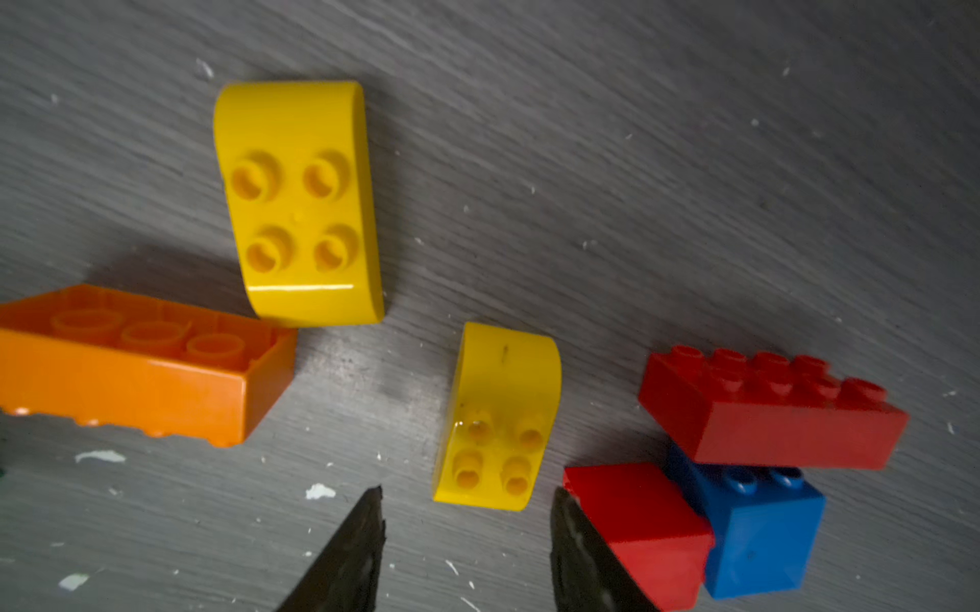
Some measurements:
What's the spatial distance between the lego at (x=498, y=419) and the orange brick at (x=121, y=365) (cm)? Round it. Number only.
10
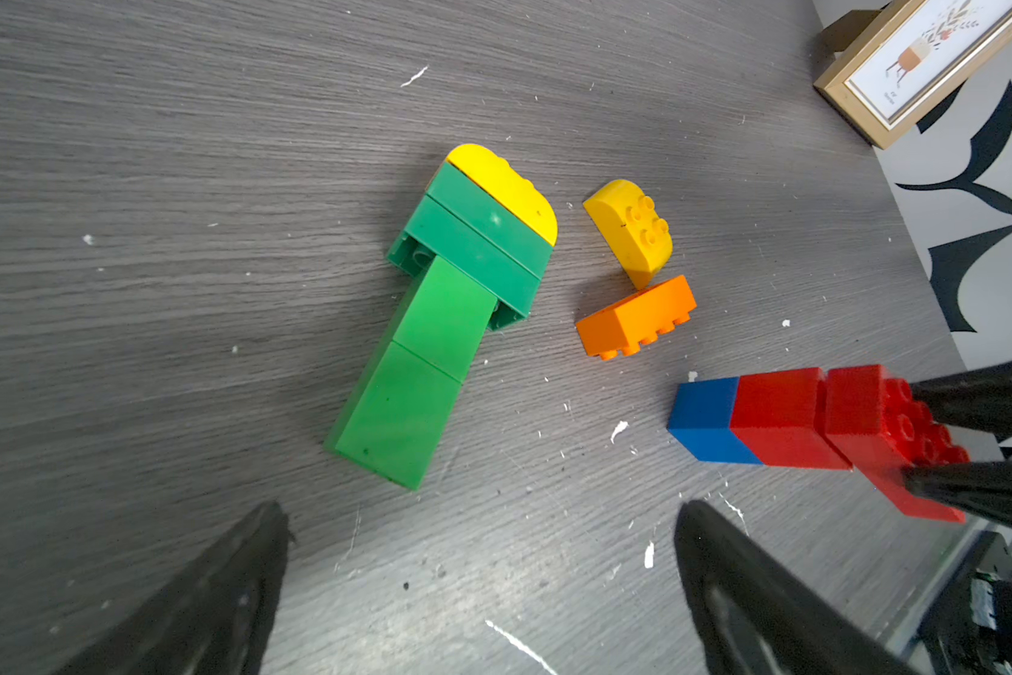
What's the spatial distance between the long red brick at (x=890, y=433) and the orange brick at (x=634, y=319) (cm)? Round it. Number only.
10
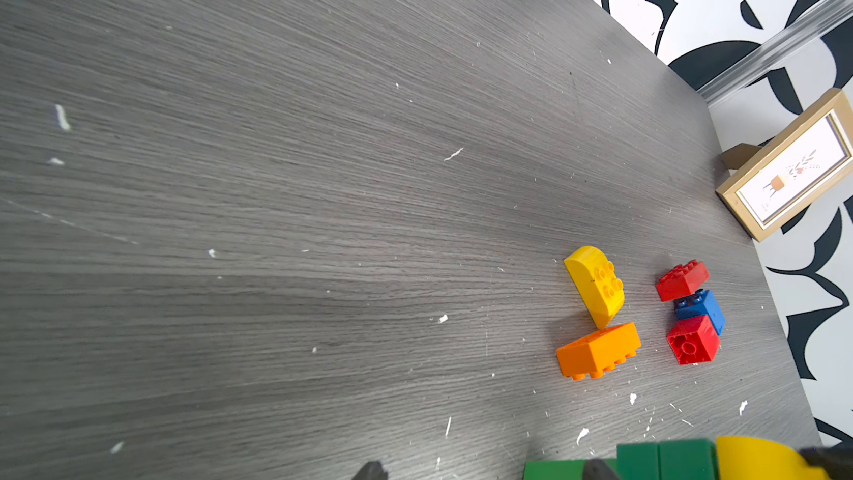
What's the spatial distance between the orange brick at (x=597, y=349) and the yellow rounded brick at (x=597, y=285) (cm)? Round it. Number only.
6
